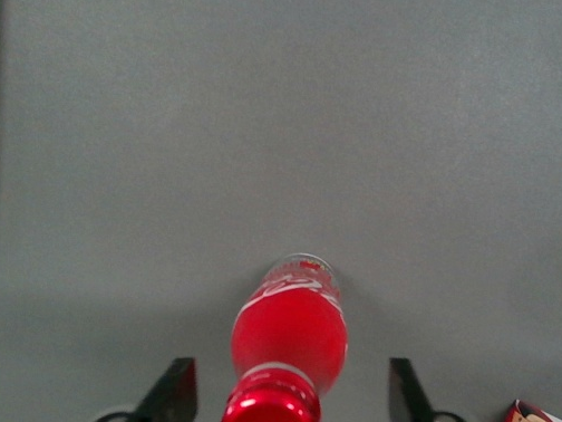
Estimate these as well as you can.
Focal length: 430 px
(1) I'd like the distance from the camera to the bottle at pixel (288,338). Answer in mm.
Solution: 162
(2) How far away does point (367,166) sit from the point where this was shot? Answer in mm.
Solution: 291
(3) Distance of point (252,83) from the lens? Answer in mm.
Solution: 293
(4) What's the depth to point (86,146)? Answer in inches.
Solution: 11.8
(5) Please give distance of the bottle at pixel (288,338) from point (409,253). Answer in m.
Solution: 0.156
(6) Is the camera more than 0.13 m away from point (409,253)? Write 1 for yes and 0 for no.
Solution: 1
